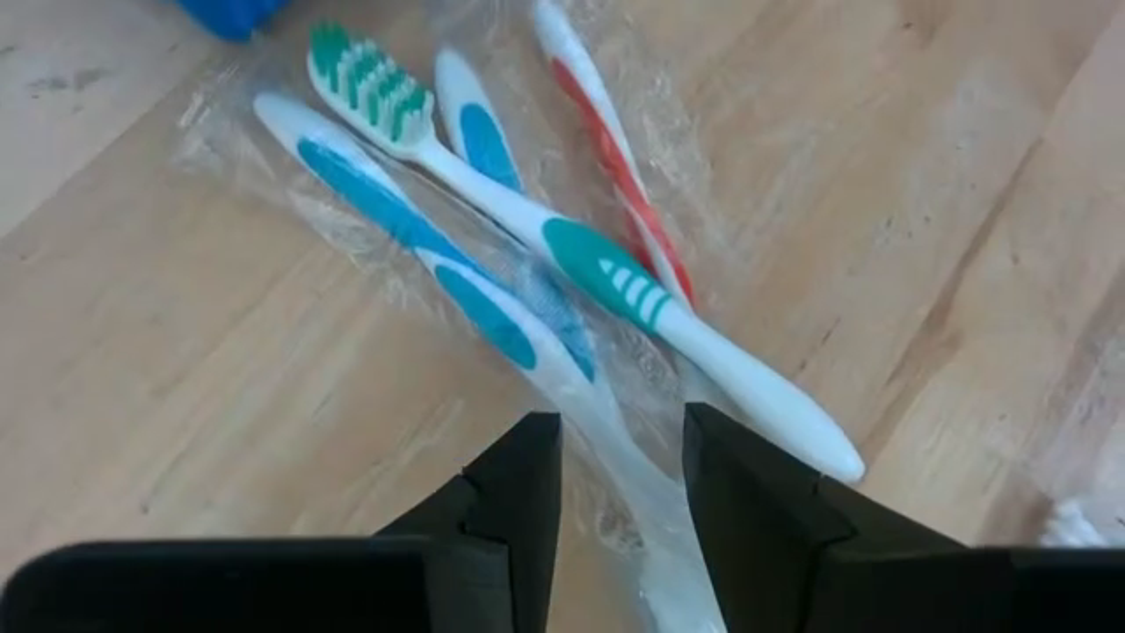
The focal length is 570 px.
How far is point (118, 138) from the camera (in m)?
0.12
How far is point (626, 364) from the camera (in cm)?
14.2
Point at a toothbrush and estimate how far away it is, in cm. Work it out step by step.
Position in the image: (361, 81)
Endpoints: (314, 44), (851, 481)
Apparent span = √((851 - 314)² + (481 - 44)²) = 692 px
Physical span ≈ 15.5 cm
Distance = focal length × physical span / apparent span = 570 × 15.5 / 692 = 12.8 cm
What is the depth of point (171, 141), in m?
0.13
